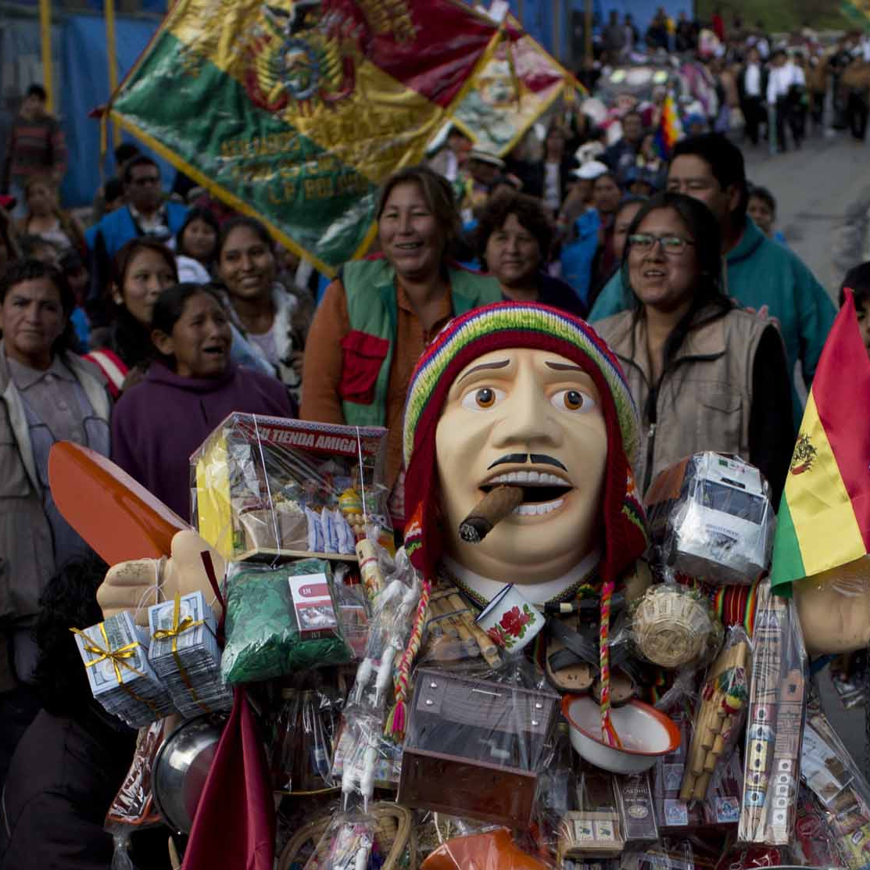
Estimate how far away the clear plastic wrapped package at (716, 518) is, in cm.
311.5
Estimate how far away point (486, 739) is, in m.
2.893
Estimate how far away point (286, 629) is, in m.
3.021
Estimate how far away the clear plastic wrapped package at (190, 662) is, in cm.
306.1
